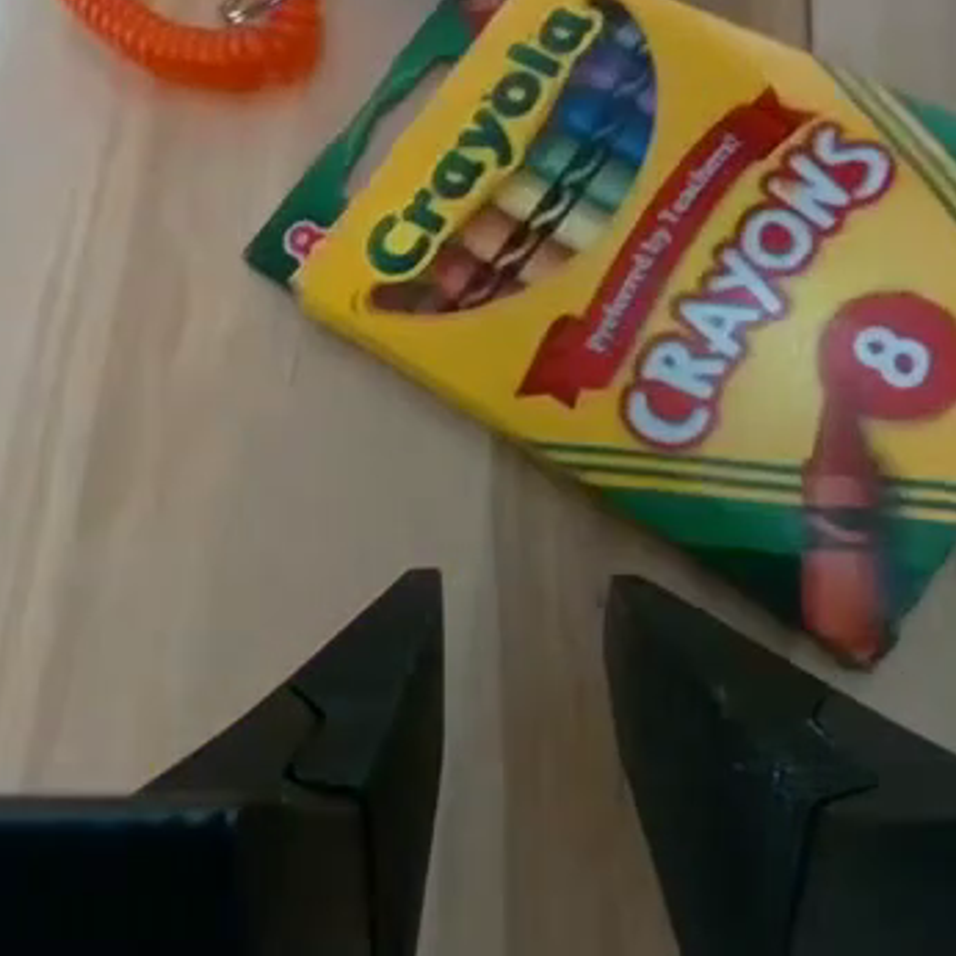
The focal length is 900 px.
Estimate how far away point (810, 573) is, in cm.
11.3
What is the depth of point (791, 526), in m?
0.114
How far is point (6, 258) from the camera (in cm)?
17.2
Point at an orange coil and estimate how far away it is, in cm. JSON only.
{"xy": [186, 9], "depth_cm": 17.7}
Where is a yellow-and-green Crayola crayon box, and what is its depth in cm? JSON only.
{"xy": [714, 272], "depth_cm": 12.4}
